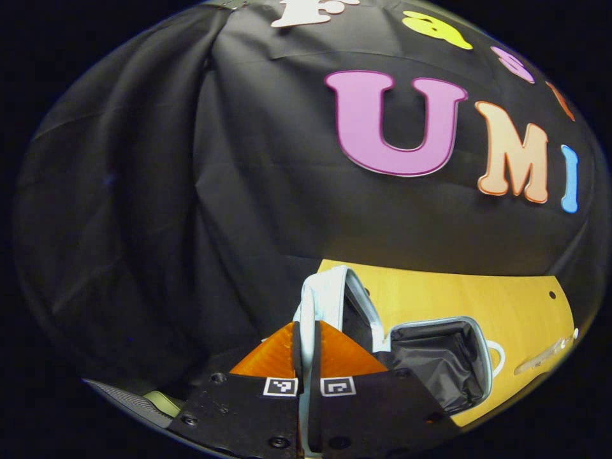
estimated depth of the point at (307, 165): 51.4 centimeters.
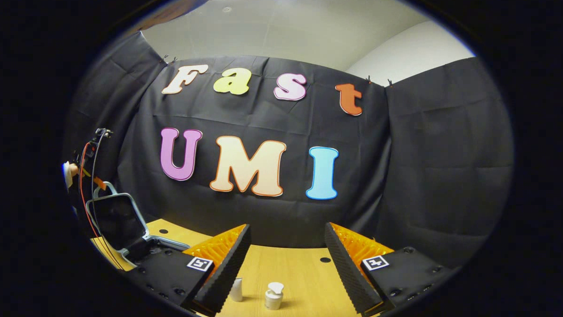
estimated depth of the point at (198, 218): 68.7 centimeters.
